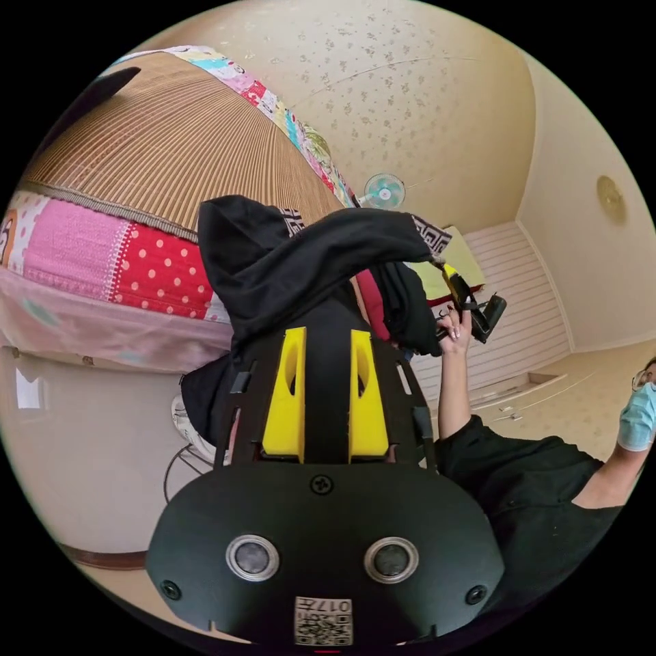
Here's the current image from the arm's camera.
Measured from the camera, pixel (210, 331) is 0.247 m away.
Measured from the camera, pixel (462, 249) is 2.054 m away.
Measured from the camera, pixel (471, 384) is 2.130 m away.
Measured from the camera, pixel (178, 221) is 0.156 m away.
